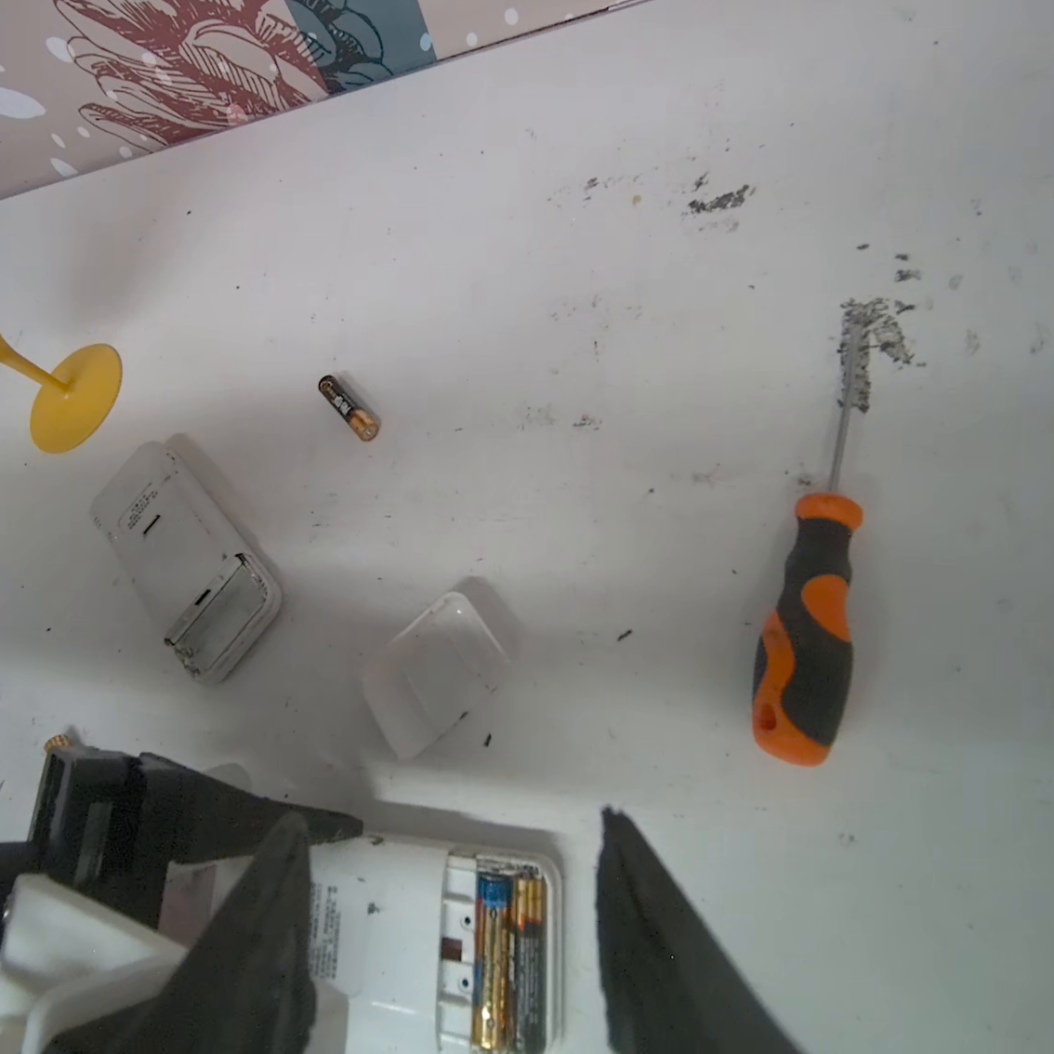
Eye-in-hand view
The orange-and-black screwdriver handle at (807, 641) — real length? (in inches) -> 3
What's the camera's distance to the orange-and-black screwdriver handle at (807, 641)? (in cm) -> 19
